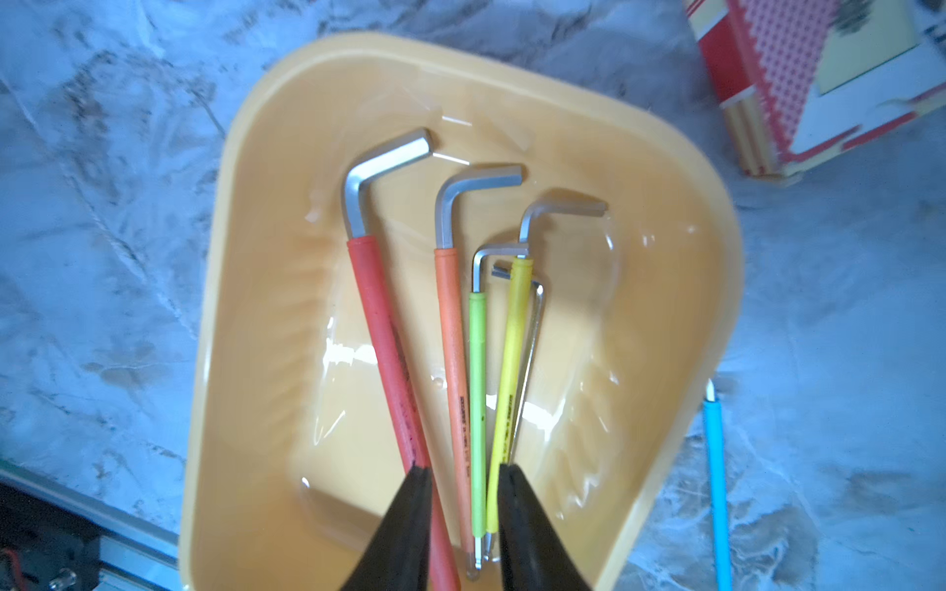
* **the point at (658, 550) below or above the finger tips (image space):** Below.
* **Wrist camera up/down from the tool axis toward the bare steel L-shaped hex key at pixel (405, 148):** Up.
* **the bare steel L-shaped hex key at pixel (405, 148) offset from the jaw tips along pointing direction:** 9 centimetres.
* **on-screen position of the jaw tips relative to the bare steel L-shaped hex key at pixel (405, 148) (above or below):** Below.
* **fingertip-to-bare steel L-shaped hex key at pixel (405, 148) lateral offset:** Left by 3 centimetres.
